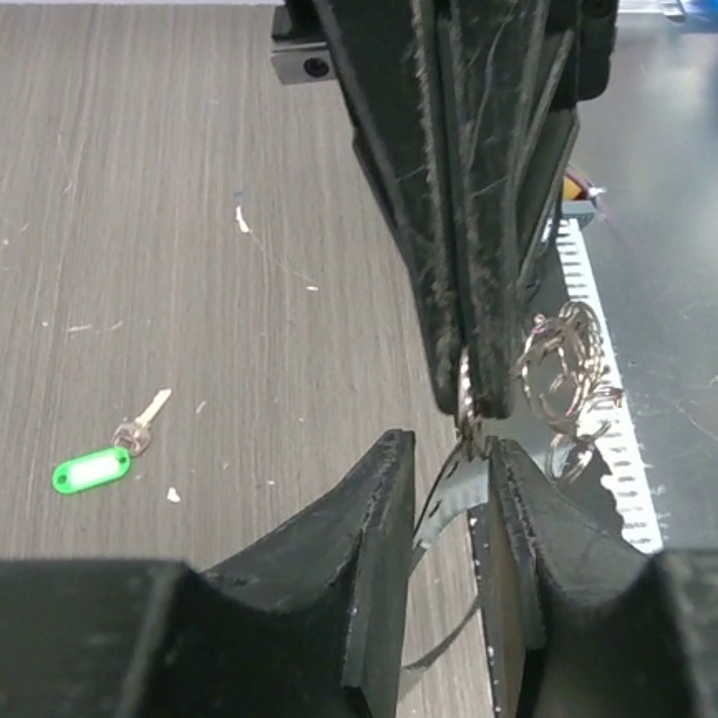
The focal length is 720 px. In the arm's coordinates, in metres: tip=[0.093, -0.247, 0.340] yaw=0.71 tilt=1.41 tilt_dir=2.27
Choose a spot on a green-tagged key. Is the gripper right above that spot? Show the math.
Green-tagged key: at (100, 466)
Where the gripper would land: (447, 445)
Gap right in the image ≈ -0.212 m
Gap up in the image ≈ 0.119 m (as if seen from straight overhead; perspective puts the point's pixel below the landing spot)
Image right, in the arm's axes = (cos(yaw), sin(yaw)) = (cos(0.71), sin(0.71)) = (0.758, 0.652)
Image up, in the arm's axes = (-sin(yaw), cos(yaw)) = (-0.652, 0.758)
Move = gap right × image right + gap up × image up = -0.212 × (0.758, 0.652) + 0.119 × (-0.652, 0.758) = (-0.238, -0.048) m
New position = tip + move = (0.093, -0.247) + (-0.238, -0.048) = (-0.145, -0.295) m
Distance to move = √((-0.238)² + (-0.048)²) = 0.243 m
Lined up (within 0.02 m)? 0.243 ≥ 0.02, so no
